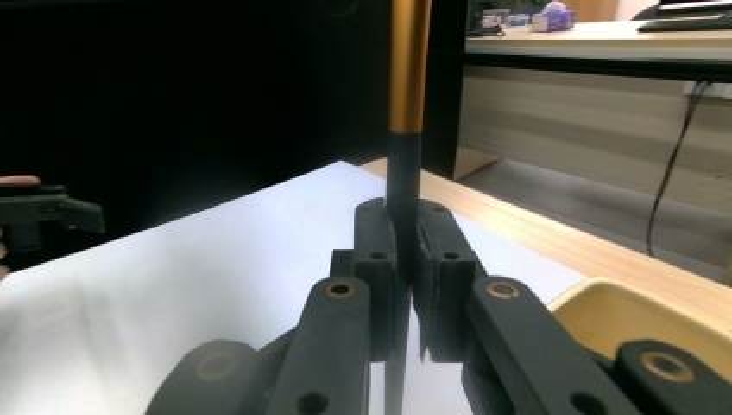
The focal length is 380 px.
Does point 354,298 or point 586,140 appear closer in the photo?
point 354,298

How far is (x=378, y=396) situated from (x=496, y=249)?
0.778ft

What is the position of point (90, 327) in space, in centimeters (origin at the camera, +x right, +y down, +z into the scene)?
(-26.8, 11.8, 36.3)

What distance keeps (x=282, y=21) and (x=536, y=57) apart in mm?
675

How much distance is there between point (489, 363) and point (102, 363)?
0.37 meters

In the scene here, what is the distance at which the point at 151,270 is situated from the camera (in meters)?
0.44

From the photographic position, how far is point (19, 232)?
12.47 inches

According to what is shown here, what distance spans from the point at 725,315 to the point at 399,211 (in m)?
0.40

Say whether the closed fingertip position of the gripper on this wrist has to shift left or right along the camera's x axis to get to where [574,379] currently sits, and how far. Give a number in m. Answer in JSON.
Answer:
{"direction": "right", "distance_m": 0.018}

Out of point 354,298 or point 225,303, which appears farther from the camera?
point 225,303

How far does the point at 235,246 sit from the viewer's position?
467mm

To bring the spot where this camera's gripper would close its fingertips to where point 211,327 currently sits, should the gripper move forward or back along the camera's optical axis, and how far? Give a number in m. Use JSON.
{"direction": "forward", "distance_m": 0.236}

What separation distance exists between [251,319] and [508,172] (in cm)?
189.5

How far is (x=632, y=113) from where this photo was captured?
120.0 cm

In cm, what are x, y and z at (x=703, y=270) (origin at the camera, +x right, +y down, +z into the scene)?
(109.2, 20.3, 119.7)

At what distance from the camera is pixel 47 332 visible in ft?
1.19

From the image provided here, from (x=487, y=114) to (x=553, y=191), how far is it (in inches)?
19.86

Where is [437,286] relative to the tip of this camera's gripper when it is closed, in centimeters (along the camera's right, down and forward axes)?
(0.6, 0.8, -3.5)

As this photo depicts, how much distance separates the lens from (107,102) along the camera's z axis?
698 millimetres

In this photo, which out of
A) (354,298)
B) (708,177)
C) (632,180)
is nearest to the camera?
(354,298)

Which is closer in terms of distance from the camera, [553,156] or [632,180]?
[632,180]

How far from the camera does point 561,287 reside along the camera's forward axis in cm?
34.5

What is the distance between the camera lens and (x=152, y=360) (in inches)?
12.60

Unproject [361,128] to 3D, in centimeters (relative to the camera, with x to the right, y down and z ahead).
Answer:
(-0.8, -22.8, 108.8)

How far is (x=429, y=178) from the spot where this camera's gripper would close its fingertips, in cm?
52.4

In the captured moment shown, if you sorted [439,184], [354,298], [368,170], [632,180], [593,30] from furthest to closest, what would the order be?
1. [593,30]
2. [632,180]
3. [368,170]
4. [439,184]
5. [354,298]

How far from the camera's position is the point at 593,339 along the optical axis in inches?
8.09
